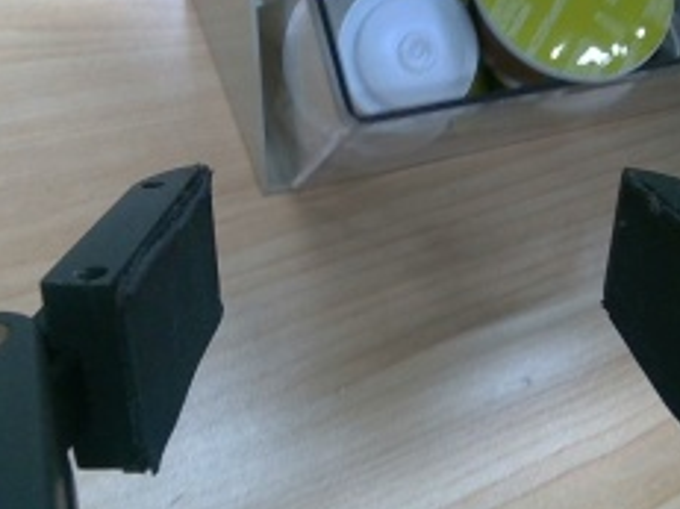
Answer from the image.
The scene depth at the spot at pixel (516, 328) is 0.199m.
The spot at pixel (151, 489) sits 0.165m from the camera.
Of the pair the spot at pixel (201, 407) and the white capsule at (407, 33), the one farther out is the spot at pixel (201, 407).
The picture puts the spot at pixel (372, 460) at a depth of 0.173m.
Out of the spot at pixel (95, 4) and the spot at pixel (540, 54), the one further from the camera is the spot at pixel (95, 4).
